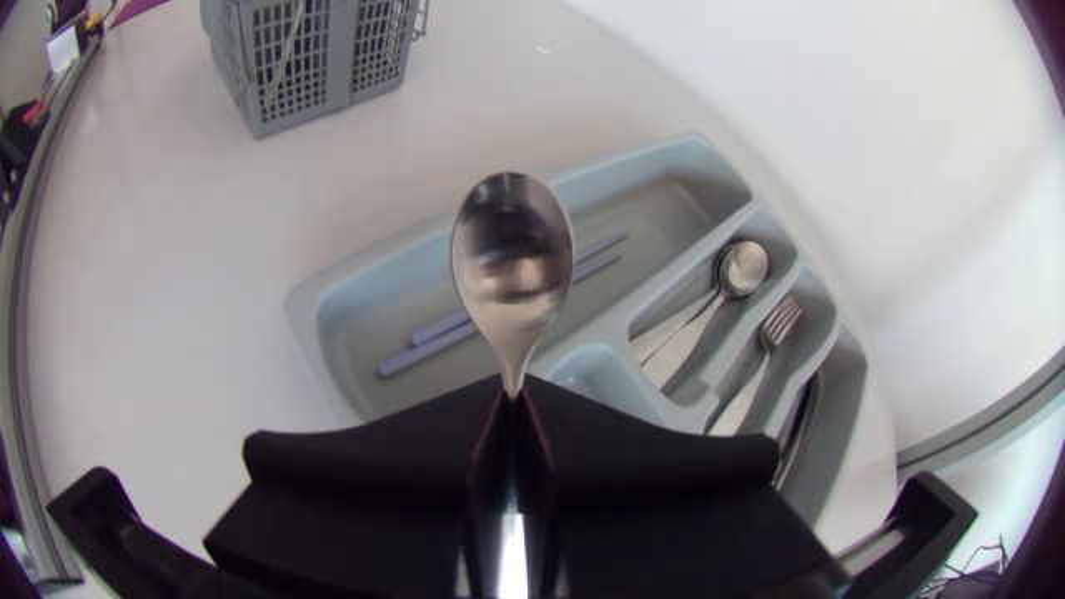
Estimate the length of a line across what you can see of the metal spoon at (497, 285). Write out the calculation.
True size ≈ 2.6 cm
Edge pixels: (456, 285), (569, 285)
Apparent size = 569 − 456 = 113 px
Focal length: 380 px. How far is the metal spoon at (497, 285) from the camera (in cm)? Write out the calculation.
Depth = focal length × true size ÷ apparent size = 380 × 2.6 ÷ 113 = 8.7 cm
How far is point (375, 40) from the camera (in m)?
0.232
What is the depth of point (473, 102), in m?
0.318
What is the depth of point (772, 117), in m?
0.469
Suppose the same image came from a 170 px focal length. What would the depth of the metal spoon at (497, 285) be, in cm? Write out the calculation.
Depth = focal length × true size ÷ apparent size = 170 × 2.6 ÷ 113 = 3.9 cm
